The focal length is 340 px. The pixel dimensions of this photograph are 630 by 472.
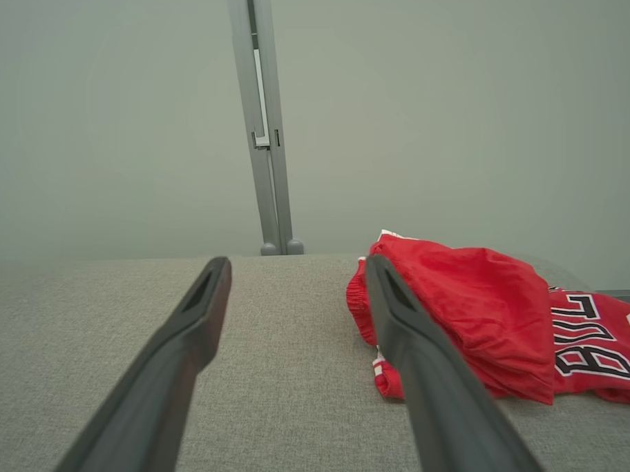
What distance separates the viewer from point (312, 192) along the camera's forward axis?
2.461 ft

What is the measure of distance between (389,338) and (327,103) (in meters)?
0.645

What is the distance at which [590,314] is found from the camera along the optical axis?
12.26 inches

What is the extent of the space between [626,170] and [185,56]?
2.929ft

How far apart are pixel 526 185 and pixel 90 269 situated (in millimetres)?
837

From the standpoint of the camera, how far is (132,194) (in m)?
0.719

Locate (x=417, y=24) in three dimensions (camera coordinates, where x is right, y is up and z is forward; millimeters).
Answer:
(180, 373, 609)

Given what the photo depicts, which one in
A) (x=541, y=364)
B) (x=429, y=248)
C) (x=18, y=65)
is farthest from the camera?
(x=18, y=65)

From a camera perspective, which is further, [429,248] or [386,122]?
[386,122]

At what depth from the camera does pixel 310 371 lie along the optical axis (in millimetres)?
297

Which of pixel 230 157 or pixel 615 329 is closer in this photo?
pixel 615 329

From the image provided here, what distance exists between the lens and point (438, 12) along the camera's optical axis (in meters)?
0.601

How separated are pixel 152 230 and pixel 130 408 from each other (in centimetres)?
78.2

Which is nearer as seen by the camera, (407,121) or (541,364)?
(541,364)

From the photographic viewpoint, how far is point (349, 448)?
23.9cm

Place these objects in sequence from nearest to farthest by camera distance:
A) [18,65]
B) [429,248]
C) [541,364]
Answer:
[541,364], [429,248], [18,65]

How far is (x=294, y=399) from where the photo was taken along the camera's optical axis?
0.272m

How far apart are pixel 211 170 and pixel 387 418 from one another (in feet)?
1.942

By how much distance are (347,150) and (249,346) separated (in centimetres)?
49.5

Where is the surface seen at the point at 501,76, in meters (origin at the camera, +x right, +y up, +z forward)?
(0.342, 0.294, 0.649)

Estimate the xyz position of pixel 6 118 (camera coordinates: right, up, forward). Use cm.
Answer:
(-62.8, 24.2, 62.4)

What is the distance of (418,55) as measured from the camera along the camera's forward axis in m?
0.631

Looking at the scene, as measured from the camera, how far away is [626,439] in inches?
9.22
